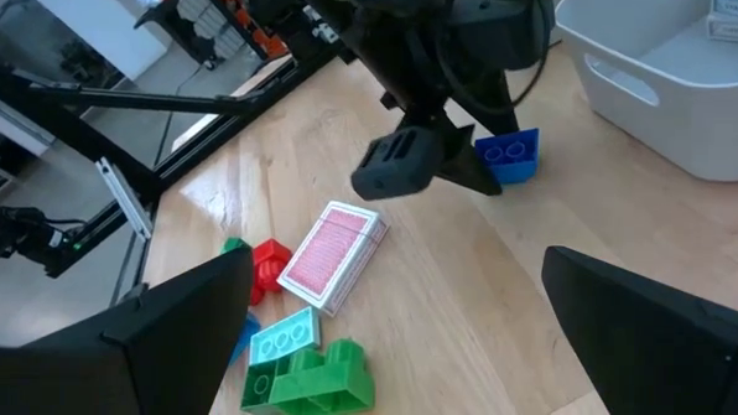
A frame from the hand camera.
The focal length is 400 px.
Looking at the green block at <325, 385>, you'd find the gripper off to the right in this shot.
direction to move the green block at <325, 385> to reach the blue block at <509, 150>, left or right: right
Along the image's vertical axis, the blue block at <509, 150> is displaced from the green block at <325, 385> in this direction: up.
